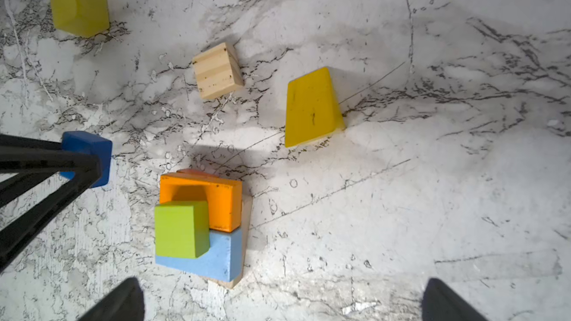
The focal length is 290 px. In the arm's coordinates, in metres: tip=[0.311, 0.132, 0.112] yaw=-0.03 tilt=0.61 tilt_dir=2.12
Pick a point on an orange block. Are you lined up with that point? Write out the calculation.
Orange block: at (182, 187)
Spot straight below the gripper: (336, 219)
Error right in the image: about -0.099 m
Error up in the image: about 0.019 m
Image right, in the arm's axes = (cos(yaw), sin(yaw)) = (cos(-0.03), sin(-0.03)) = (1.000, -0.030)
Image up, in the arm's axes = (-sin(yaw), cos(yaw)) = (0.030, 1.000)
Move = error right * image right + error up * image up = -0.099 * (1.000, -0.030) + 0.019 * (0.030, 1.000) = (-0.098, 0.022) m
New position = tip + move = (0.311, 0.132) + (-0.098, 0.022) = (0.213, 0.154) m
Length of the move = sqrt((-0.098)^2 + 0.022^2) = 0.100 m
Lined up (within 0.02 m)? 0.100 >= 0.02, so no
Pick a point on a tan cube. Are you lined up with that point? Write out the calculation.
Tan cube: at (219, 80)
Spot straight below the gripper: (336, 219)
Error right in the image: about -0.078 m
Error up in the image: about 0.087 m
Image right, in the arm's axes = (cos(yaw), sin(yaw)) = (cos(-0.03), sin(-0.03)) = (1.000, -0.030)
Image up, in the arm's axes = (-sin(yaw), cos(yaw)) = (0.030, 1.000)
Move = error right * image right + error up * image up = -0.078 * (1.000, -0.030) + 0.087 * (0.030, 1.000) = (-0.075, 0.089) m
New position = tip + move = (0.311, 0.132) + (-0.075, 0.089) = (0.236, 0.221) m
Length of the move = sqrt((-0.075)^2 + 0.089^2) = 0.116 m
Lined up (within 0.02 m)? 0.116 >= 0.02, so no
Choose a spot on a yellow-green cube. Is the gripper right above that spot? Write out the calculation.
Yellow-green cube: at (78, 3)
Spot straight below the gripper: (336, 219)
Error right in the image: about -0.201 m
Error up in the image: about 0.151 m
Image right, in the arm's axes = (cos(yaw), sin(yaw)) = (cos(-0.03), sin(-0.03)) = (1.000, -0.030)
Image up, in the arm's axes = (-sin(yaw), cos(yaw)) = (0.030, 1.000)
Move = error right * image right + error up * image up = -0.201 * (1.000, -0.030) + 0.151 * (0.030, 1.000) = (-0.196, 0.157) m
New position = tip + move = (0.311, 0.132) + (-0.196, 0.157) = (0.115, 0.289) m
Length of the move = sqrt((-0.196)^2 + 0.157^2) = 0.251 m
Lined up (within 0.02 m)? 0.251 >= 0.02, so no
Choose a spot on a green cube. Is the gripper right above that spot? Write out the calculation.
Green cube: at (182, 217)
Spot straight below the gripper: (336, 219)
Error right in the image: about -0.086 m
Error up in the image: about 0.004 m
Image right, in the arm's axes = (cos(yaw), sin(yaw)) = (cos(-0.03), sin(-0.03)) = (1.000, -0.030)
Image up, in the arm's axes = (-sin(yaw), cos(yaw)) = (0.030, 1.000)
Move = error right * image right + error up * image up = -0.086 * (1.000, -0.030) + 0.004 * (0.030, 1.000) = (-0.086, 0.007) m
New position = tip + move = (0.311, 0.132) + (-0.086, 0.007) = (0.225, 0.139) m
Length of the move = sqrt((-0.086)^2 + 0.007^2) = 0.086 m
Lined up (within 0.02 m)? 0.086 >= 0.02, so no
